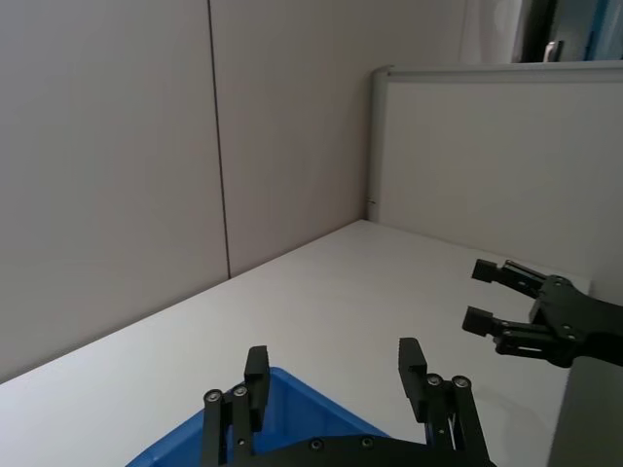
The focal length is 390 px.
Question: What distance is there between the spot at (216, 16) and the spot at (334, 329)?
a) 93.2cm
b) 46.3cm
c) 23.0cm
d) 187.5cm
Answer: b

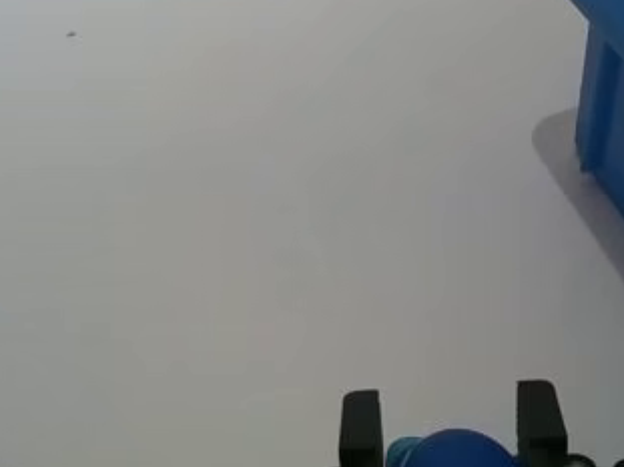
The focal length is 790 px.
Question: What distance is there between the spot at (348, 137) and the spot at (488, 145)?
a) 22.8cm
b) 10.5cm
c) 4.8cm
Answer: c

